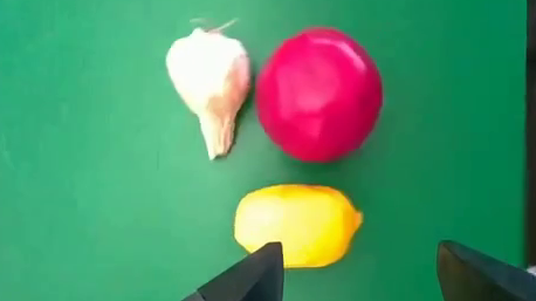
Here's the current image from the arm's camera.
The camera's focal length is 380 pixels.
**Question:** Seen from the camera, in which direction would pushing the white garlic bulb sideways never bring it nearer to the red fruit seen at (320,94): right or left?
**Answer:** left

**Question:** Would a robot be mistaken if it reported that the white garlic bulb appears right of the red fruit seen at (320,94) in the camera image?
**Answer:** yes

